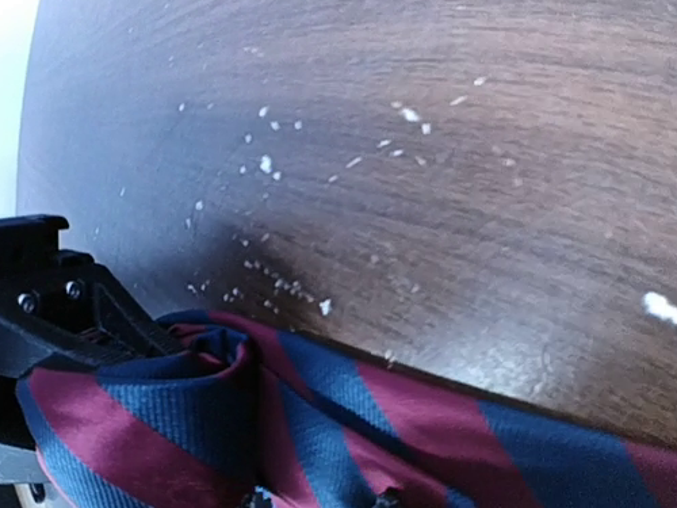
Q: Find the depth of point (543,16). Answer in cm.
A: 7.0
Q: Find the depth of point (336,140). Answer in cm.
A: 10.7
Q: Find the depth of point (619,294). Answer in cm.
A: 6.5
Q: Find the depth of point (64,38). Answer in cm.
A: 33.5
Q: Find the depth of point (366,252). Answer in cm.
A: 10.3
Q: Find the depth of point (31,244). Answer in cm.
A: 14.7
